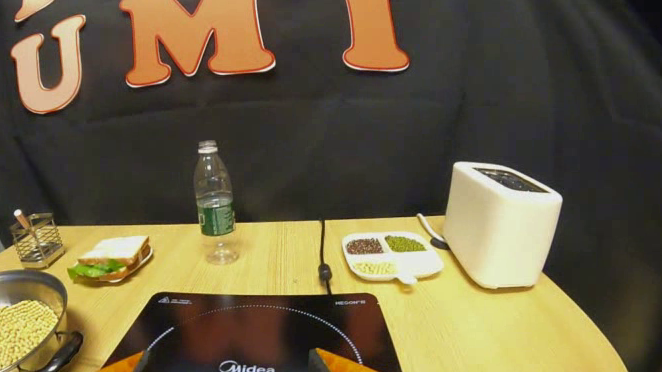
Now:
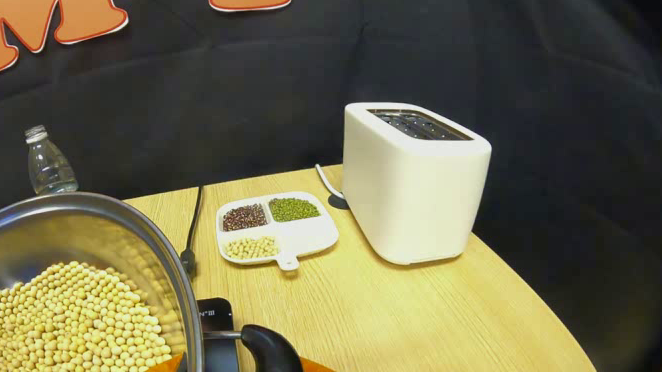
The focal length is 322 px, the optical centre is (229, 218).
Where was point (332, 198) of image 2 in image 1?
[433, 240]
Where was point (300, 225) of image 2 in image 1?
[411, 255]
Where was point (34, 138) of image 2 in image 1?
[206, 150]
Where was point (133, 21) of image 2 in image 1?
[279, 64]
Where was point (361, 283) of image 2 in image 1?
[460, 300]
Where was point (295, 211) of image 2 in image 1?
[406, 246]
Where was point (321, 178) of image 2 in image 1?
[423, 224]
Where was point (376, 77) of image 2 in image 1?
[474, 139]
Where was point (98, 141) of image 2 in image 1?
[233, 167]
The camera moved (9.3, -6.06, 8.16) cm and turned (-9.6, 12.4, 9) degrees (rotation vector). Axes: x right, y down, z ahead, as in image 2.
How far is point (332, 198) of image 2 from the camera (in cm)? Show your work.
Same point in image 1: (433, 240)
Lens distortion: too large to triangulate
Estimated depth ≈ 47.2 cm
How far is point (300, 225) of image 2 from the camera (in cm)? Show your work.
Same point in image 1: (411, 255)
Lens distortion: too large to triangulate
Estimated depth ≈ 41.3 cm
